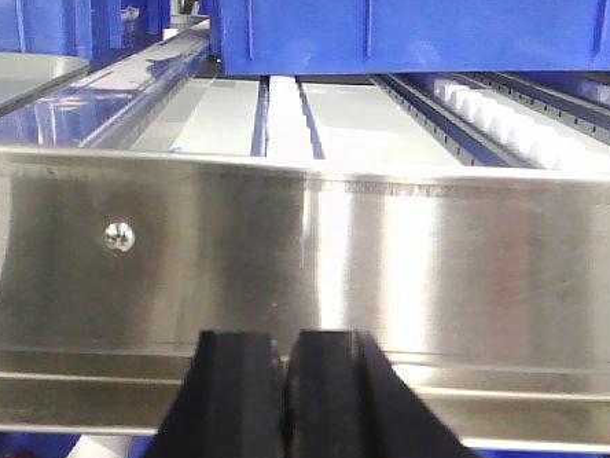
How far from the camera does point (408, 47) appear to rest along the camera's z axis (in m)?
0.580

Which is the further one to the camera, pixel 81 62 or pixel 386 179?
pixel 81 62

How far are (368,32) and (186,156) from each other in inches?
16.32

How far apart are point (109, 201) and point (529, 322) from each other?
0.440 feet

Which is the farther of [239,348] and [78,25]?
[78,25]

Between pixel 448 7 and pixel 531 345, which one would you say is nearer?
pixel 531 345

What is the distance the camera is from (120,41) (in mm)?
536

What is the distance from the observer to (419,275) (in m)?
0.209

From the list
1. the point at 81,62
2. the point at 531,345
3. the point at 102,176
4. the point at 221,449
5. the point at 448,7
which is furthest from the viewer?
the point at 448,7

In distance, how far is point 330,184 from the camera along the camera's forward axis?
19.8 cm

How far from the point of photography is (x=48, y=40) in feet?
1.428

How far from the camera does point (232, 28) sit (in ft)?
1.871

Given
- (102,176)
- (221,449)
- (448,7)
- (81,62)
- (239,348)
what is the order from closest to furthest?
(221,449), (239,348), (102,176), (81,62), (448,7)

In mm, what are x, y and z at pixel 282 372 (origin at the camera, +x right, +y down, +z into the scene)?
(-3, 20, 98)

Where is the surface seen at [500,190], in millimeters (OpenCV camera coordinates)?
(58, -12, 203)

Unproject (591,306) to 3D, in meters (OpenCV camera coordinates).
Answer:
(0.088, 0.024, 0.216)

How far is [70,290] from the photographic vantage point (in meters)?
0.205

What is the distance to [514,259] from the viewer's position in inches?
8.29

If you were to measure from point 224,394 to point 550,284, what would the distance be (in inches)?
5.92

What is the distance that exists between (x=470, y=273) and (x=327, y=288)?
0.044 m

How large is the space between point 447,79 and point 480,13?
8.7cm

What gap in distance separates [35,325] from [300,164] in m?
0.096

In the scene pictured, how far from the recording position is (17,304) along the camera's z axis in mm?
206
